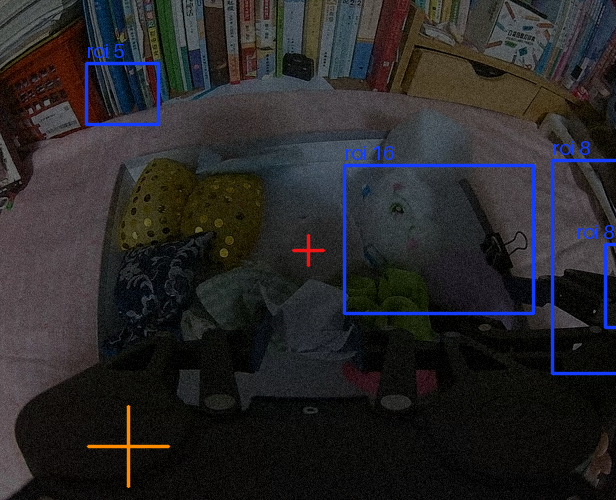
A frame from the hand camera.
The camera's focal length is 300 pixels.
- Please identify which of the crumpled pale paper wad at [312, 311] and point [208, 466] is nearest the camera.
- point [208, 466]
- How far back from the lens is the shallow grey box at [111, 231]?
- 7.3 inches
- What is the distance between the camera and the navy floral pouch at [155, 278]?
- 6.2 inches
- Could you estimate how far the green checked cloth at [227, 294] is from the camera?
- 5.9 inches
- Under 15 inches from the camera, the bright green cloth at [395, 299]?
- yes
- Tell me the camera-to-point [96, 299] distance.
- 7.3 inches
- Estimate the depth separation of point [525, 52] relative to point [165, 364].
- 7.7 inches
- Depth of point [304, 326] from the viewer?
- 5.3 inches
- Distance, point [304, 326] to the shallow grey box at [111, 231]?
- 6.2 inches
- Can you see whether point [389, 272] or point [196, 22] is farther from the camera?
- point [196, 22]
